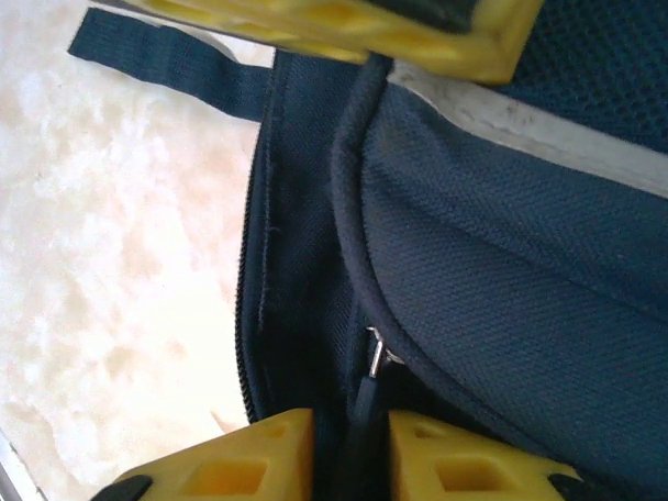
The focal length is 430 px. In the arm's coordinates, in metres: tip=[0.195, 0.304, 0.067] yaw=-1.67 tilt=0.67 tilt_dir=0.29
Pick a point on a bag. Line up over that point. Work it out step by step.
Bag: pixel (511, 230)
Spot straight below the gripper: (354, 431)
Offset right in the image ≈ 0.033 m
Offset up in the image ≈ 0.038 m
Image right, in the arm's axes = (cos(yaw), sin(yaw)) = (cos(-1.67), sin(-1.67)) = (-0.099, -0.995)
Image up, in the arm's axes = (-sin(yaw), cos(yaw)) = (0.995, -0.099)
Move = offset right · image right + offset up · image up = 0.033 · (-0.099, -0.995) + 0.038 · (0.995, -0.099) = (0.035, -0.037) m
Target = tip + move = (0.195, 0.304) + (0.035, -0.037) = (0.230, 0.267) m
Length of the move = √(0.035² + (-0.037)²) = 0.051 m
Lined up already (within 0.02 m)? 0.051 ≥ 0.02, so no
